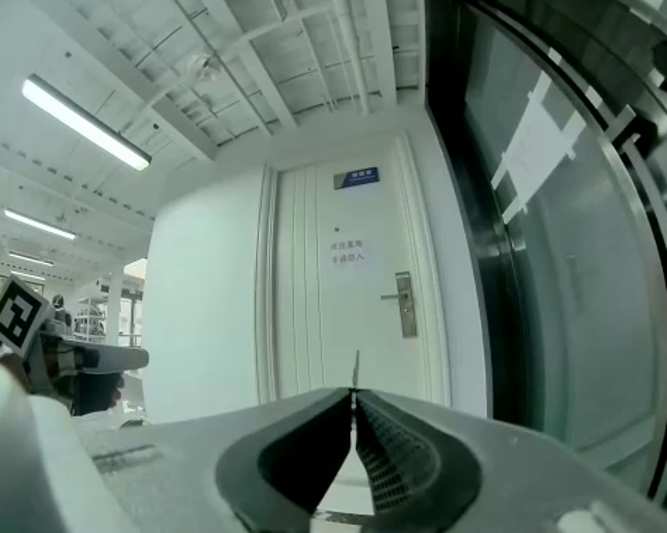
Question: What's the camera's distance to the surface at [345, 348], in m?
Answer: 1.003 m

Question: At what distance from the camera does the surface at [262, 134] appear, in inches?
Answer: 65.0 in

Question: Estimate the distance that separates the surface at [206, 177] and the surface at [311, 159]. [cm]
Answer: 109.7 cm

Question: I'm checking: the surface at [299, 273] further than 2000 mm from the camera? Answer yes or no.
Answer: no

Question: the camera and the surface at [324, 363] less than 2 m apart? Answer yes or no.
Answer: yes

